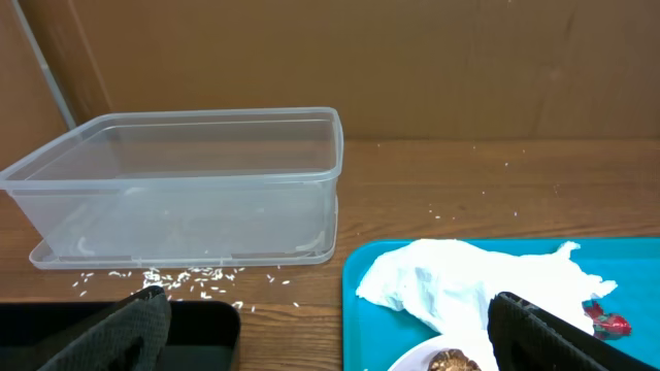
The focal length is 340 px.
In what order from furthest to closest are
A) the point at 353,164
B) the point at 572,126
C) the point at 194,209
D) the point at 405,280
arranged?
the point at 572,126, the point at 353,164, the point at 194,209, the point at 405,280

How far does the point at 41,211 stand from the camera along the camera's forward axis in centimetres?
30.6

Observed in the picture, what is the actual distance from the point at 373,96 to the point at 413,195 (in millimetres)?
213

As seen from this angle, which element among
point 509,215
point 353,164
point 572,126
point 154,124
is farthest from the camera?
point 572,126

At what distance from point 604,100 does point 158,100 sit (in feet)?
2.541

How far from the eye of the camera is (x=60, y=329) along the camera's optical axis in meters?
0.256

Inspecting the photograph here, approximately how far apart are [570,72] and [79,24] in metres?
0.804

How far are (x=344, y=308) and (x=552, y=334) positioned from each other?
0.728 feet

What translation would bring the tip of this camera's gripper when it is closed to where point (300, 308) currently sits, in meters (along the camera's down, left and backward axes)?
(0.073, 0.026, -0.198)

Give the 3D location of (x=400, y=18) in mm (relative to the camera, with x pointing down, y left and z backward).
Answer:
(-257, -105, -508)

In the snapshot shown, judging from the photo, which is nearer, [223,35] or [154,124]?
[154,124]

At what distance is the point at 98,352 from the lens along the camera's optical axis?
0.067m

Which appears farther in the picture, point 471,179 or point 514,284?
point 471,179

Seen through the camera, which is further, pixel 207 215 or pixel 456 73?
pixel 456 73

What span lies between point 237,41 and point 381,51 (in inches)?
9.17

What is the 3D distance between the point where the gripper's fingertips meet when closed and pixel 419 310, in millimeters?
193

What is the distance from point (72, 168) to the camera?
0.371m

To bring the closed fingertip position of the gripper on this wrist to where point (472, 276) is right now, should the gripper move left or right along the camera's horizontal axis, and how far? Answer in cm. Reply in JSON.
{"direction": "right", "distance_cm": 11.0}

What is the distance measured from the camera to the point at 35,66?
0.571 metres

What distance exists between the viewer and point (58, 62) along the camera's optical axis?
579 millimetres

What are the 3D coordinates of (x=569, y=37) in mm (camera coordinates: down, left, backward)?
(-229, -366, -509)

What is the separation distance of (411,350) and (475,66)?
47.1cm

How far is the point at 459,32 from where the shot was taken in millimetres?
513

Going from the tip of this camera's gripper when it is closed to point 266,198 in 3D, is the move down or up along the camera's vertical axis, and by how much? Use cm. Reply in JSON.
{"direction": "up", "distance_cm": 2.3}

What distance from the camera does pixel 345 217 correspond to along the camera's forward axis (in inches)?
16.07

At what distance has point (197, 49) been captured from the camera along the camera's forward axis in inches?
21.75

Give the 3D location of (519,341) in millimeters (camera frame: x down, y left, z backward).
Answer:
(38, -46, -81)
